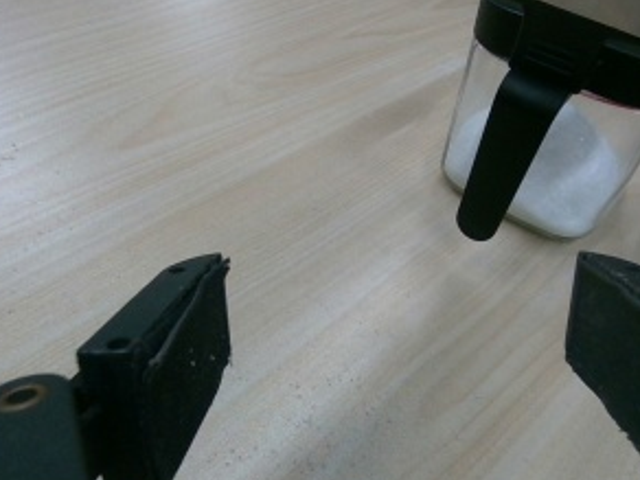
In this picture, how far from the camera is the spot at pixel (389, 101)? Roughly is fine.
The z-distance from the camera to the spot at pixel (389, 101) is 257 mm.
In this picture, how far from the camera is the spot at pixel (268, 459)? Roughly is fine.
The z-distance from the camera to the spot at pixel (268, 459) is 136 mm.
In this picture, how far from the camera is the spot at pixel (253, 90)? Roughly is fine.
The z-distance from the camera to the spot at pixel (253, 90) is 259 mm.
In this picture, how far from the camera is the spot at pixel (272, 404)? Roughly is fine.
The z-distance from the camera to the spot at pixel (272, 404) is 147 mm.
